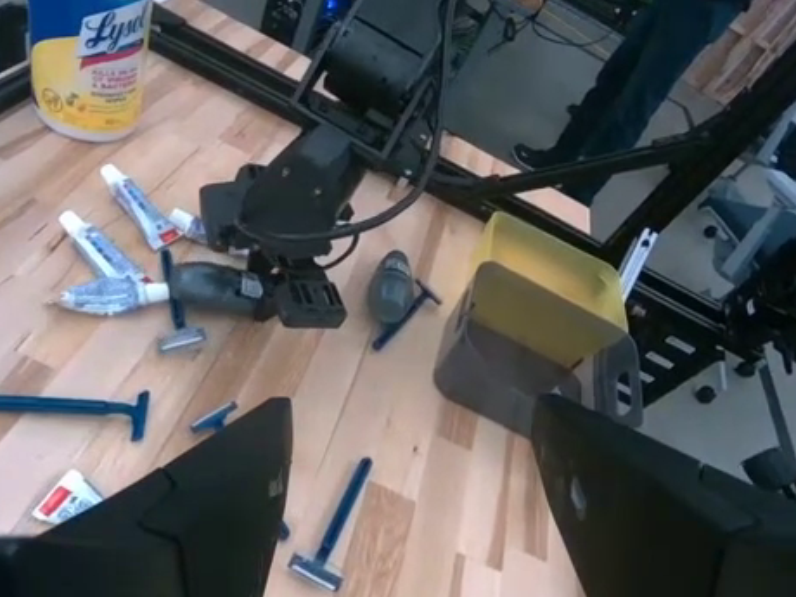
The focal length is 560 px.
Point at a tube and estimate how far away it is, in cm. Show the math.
Pixel: (160, 231)
Edges: (101, 168), (168, 242)
Size in pixels = √((168 − 101)² + (242 − 168)²) = 100 px
Actual size ≈ 10.1 cm
Depth = focal length × actual size / size in pixels = 560 × 10.1 / 100 = 56.6 cm
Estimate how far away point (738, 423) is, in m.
2.199
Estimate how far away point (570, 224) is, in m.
0.853
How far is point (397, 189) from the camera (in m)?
0.767
